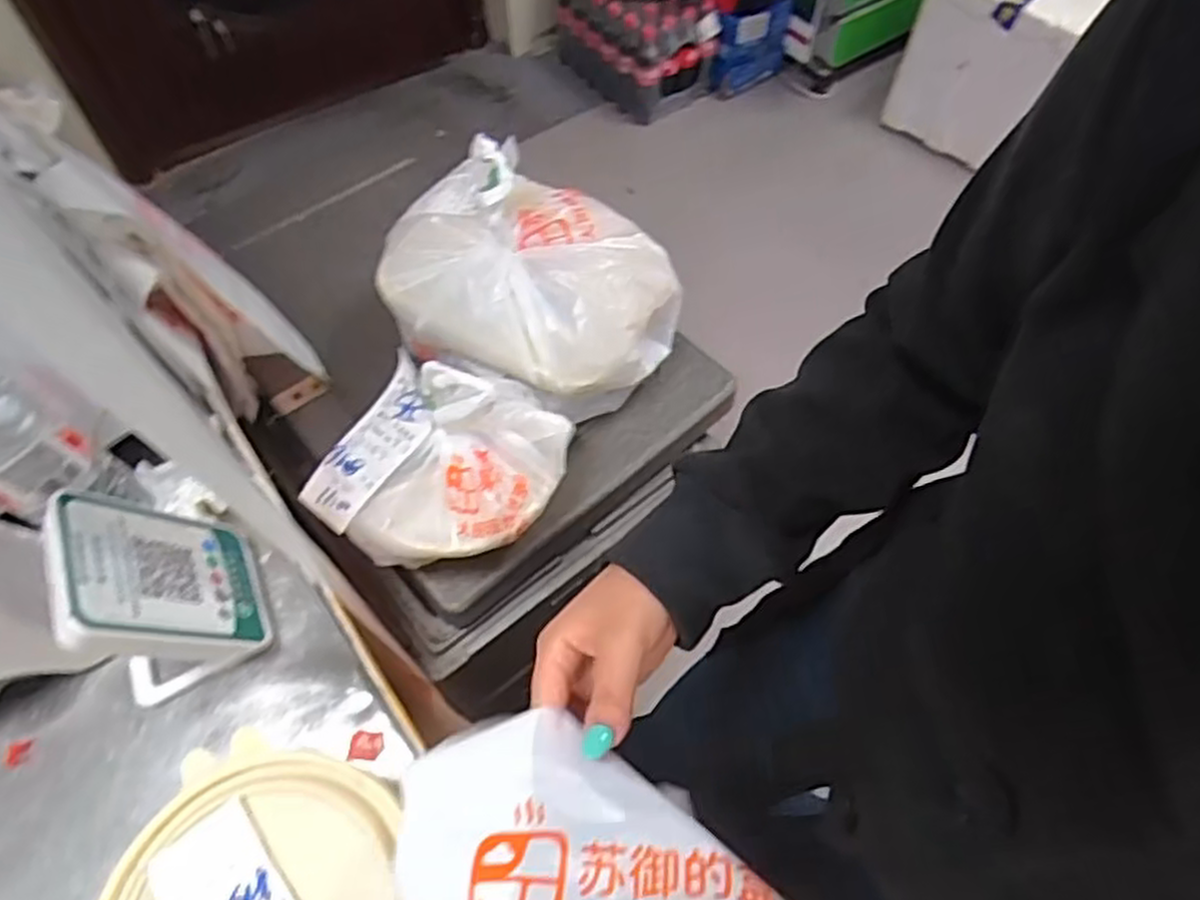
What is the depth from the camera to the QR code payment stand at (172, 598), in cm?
51.1
